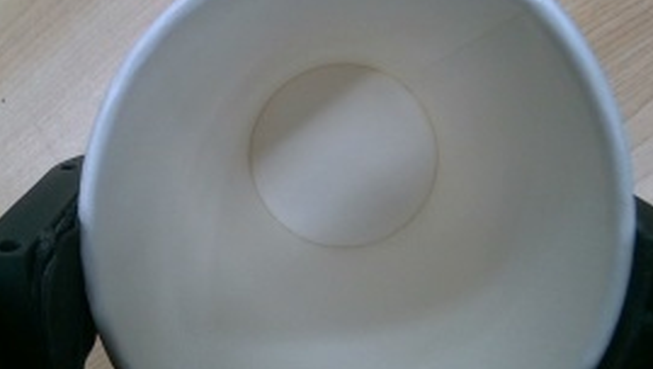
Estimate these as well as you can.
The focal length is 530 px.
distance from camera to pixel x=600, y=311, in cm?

I'd say 8.1 cm.

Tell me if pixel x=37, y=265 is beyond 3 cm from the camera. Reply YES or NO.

YES

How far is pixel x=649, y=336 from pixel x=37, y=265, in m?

About 0.082 m.

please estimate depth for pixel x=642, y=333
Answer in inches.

It's about 3.1 in away.

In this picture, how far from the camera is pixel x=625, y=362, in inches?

Approximately 3.1 in.

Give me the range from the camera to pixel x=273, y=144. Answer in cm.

Approximately 15.0 cm.

